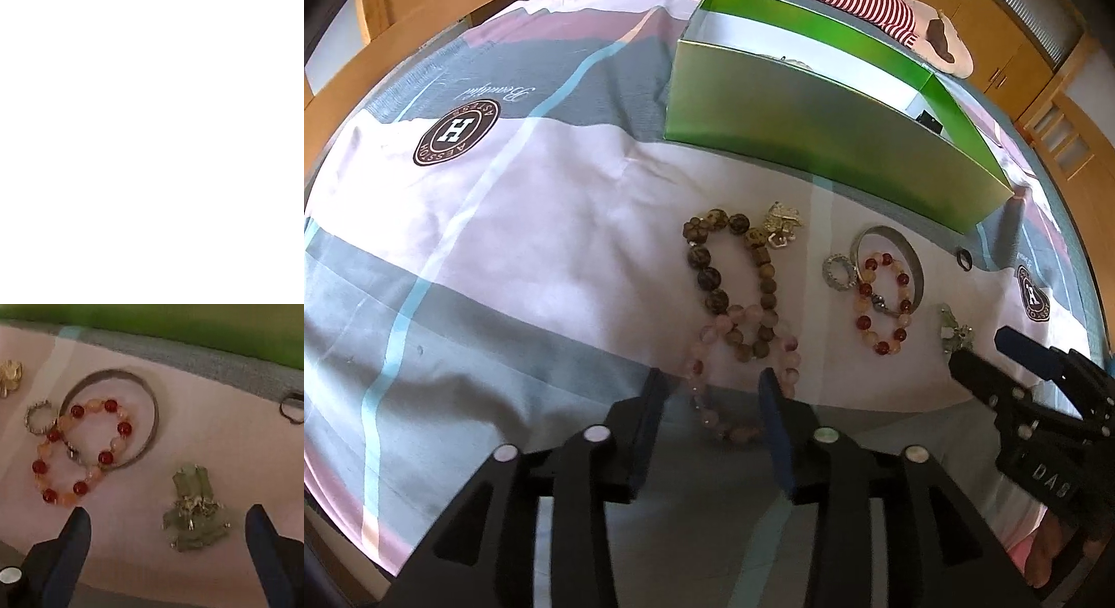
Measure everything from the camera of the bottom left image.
Need to know how long the green earrings at pixel (x=193, y=508) is before moving on. Use a full sentence.
The longest measurement of the green earrings at pixel (x=193, y=508) is around 0.040 metres.
Jaw opening for the green earrings at pixel (x=193, y=508)? Use a full sentence.
The green earrings at pixel (x=193, y=508) is roughly 0.028 metres across.
What is the depth value of the green earrings at pixel (x=193, y=508)? Use a full sentence.
In camera coordinates, the green earrings at pixel (x=193, y=508) has a depth of 0.154 metres.
